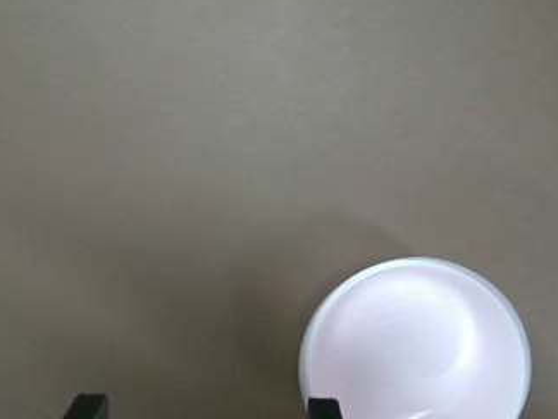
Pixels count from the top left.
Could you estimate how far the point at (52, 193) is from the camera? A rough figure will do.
Around 0.40 m.
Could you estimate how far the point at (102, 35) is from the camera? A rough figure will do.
Around 0.39 m.
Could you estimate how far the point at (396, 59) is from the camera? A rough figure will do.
Around 0.40 m.
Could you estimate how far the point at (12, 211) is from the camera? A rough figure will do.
Around 0.40 m.
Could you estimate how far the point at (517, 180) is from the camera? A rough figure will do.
Around 0.40 m.
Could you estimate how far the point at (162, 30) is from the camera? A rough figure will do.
Around 0.39 m.
